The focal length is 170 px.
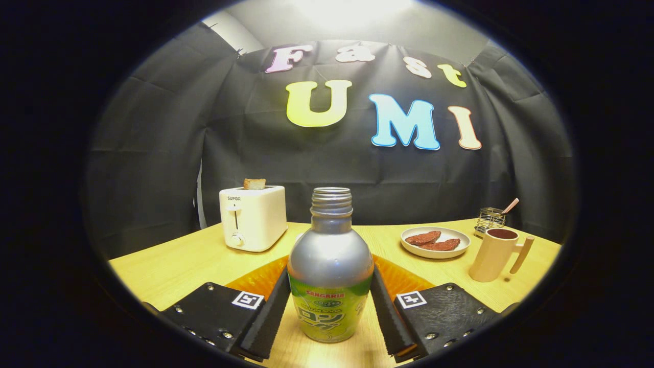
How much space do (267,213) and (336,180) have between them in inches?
13.73

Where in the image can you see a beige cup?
(494, 254)

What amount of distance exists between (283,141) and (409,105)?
0.60 meters

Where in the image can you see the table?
(168, 266)

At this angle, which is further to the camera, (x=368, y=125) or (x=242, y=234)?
(x=368, y=125)

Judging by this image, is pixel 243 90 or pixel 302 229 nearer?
pixel 302 229

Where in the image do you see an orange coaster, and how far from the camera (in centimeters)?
(255, 280), 9.2 centimeters

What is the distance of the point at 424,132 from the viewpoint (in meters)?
0.62

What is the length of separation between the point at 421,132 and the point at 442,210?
0.41m

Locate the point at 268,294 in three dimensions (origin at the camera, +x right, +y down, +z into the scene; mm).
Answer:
(-39, 73, 79)

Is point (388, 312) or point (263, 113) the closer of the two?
point (388, 312)

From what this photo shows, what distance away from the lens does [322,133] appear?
0.65 meters

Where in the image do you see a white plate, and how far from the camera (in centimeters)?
(435, 250), 29.0 centimeters

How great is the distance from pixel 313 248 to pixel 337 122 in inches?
25.83

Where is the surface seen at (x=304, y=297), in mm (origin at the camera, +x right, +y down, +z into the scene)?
(-20, 86, 94)

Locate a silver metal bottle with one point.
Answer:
(329,255)

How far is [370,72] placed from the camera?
62.1 centimetres

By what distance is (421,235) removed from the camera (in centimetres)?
41.2

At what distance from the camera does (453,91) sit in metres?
0.59

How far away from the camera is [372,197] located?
0.65m

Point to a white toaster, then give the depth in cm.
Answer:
[253, 218], 33.7 cm

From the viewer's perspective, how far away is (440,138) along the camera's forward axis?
615 mm

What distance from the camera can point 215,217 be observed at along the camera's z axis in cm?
71.7
